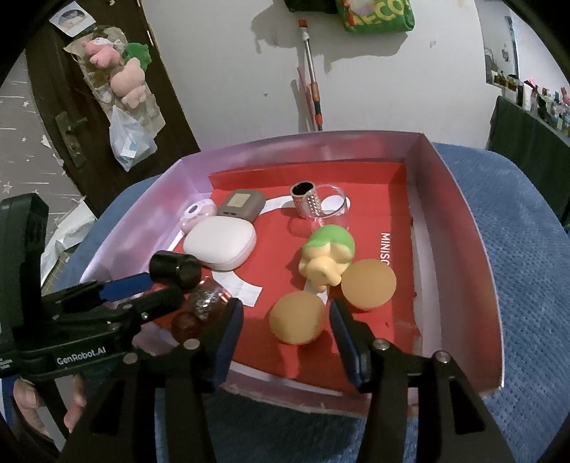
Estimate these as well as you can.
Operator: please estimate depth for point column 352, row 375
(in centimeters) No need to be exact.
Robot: roughly 7 cm
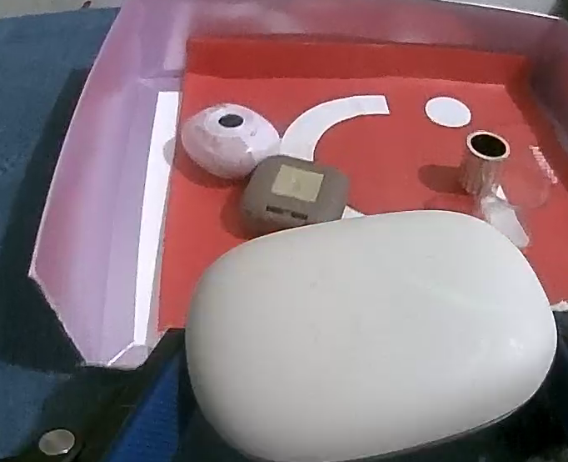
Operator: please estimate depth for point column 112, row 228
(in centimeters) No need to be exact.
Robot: roughly 25 cm
